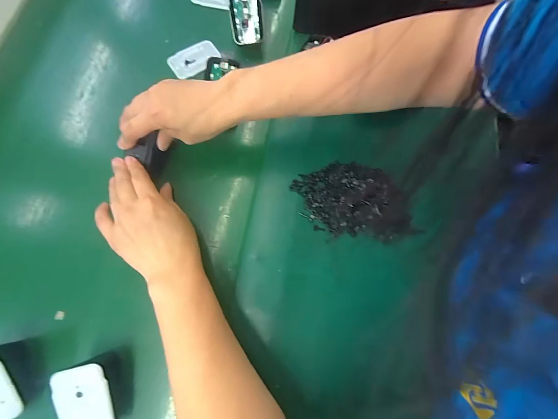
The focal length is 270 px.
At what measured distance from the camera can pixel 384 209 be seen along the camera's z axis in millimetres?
315

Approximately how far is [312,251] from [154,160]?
21.5cm

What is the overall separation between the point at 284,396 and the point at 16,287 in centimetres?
86.7

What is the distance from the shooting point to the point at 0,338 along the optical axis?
0.658 m

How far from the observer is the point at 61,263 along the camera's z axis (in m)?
0.844

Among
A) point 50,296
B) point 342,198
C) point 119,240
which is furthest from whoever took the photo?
point 50,296

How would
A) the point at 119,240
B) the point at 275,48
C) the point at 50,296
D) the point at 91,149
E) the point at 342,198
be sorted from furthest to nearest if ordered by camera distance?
1. the point at 91,149
2. the point at 50,296
3. the point at 275,48
4. the point at 342,198
5. the point at 119,240

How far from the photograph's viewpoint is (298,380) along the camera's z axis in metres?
0.275

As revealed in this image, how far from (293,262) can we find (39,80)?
112.6 cm

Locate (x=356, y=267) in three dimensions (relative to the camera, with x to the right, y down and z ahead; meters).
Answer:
(0.091, 0.068, 0.314)

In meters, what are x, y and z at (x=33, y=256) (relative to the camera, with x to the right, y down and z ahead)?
(-0.749, 0.145, 0.820)

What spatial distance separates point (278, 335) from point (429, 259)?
194 mm

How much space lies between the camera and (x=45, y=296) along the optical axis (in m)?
0.764

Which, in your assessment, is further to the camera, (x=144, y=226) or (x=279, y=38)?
(x=279, y=38)

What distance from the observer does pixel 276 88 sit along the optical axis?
25.4 centimetres

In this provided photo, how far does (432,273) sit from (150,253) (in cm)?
30.6

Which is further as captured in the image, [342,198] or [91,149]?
[91,149]

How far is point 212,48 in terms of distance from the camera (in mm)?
386

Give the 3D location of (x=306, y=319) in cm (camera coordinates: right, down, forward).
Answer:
(3.0, 12.1, 29.6)

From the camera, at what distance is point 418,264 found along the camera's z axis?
0.313 metres

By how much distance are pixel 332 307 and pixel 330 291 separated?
0.057 ft

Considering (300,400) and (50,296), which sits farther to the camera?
(50,296)

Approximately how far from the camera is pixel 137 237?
0.813 ft
